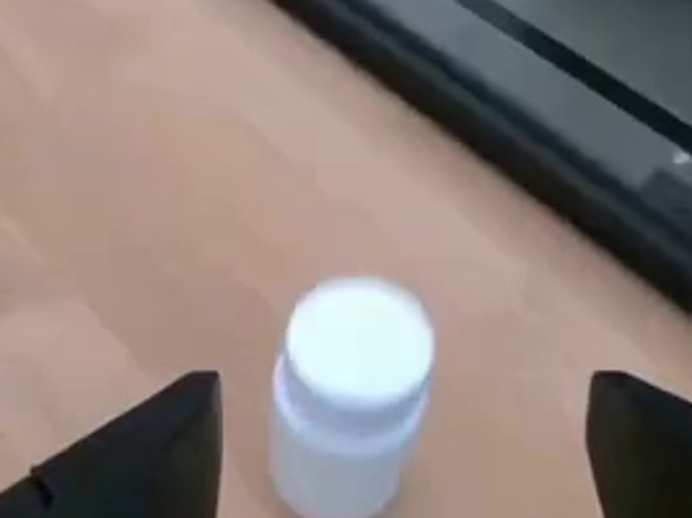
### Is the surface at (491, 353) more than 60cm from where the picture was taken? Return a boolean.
False

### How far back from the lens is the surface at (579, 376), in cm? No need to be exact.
28cm.

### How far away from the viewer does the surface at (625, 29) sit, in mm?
1807mm.

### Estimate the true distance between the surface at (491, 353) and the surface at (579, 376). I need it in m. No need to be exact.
0.03m.

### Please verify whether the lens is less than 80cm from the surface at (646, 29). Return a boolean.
False

